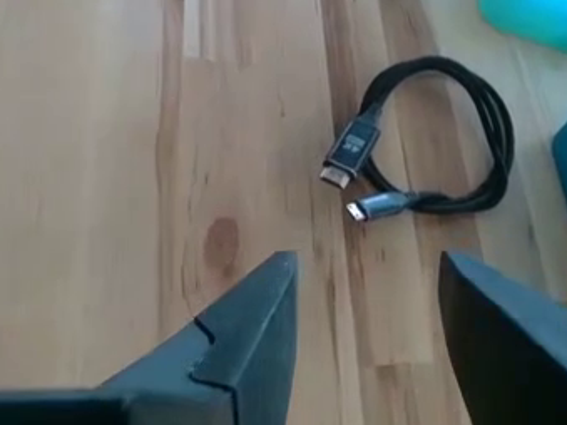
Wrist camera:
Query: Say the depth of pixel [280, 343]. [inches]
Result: Approximately 3.3 in.
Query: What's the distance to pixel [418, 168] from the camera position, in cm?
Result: Approximately 32.3 cm.
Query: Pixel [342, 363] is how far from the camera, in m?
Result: Approximately 0.265 m.
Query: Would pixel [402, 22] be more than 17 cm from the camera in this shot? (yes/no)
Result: Yes.
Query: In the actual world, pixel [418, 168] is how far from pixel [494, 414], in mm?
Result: Approximately 255 mm.
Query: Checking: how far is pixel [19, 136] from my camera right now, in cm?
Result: Approximately 25.9 cm.
